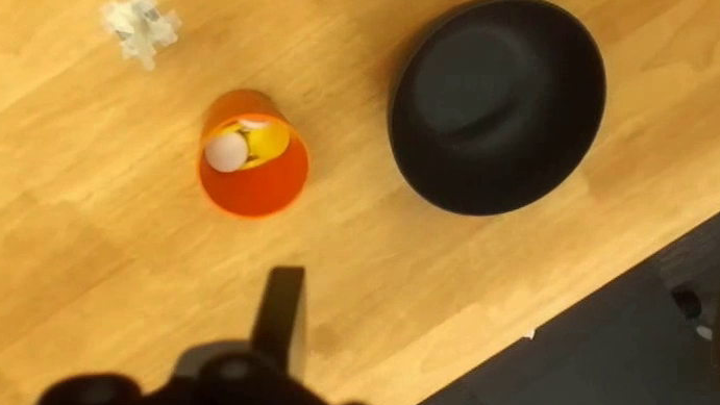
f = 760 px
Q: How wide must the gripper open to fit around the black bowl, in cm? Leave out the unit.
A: 15.3
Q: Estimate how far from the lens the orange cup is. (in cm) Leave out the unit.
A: 54.5
